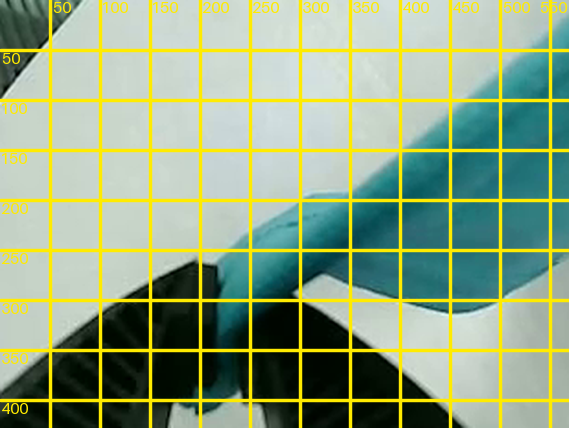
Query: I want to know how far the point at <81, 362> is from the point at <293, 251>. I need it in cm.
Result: about 3.2 centimetres
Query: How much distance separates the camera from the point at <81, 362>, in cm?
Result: about 10.7 centimetres
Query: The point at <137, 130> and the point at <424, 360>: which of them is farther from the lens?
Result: the point at <137, 130>
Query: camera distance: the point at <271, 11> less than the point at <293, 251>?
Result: no
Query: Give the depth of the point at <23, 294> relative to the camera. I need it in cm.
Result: about 44.4 centimetres
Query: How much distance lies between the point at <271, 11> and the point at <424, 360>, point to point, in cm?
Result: about 16.1 centimetres
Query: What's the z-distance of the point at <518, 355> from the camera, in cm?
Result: about 27.9 centimetres
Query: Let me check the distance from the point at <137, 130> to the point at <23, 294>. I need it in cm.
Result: about 11.5 centimetres
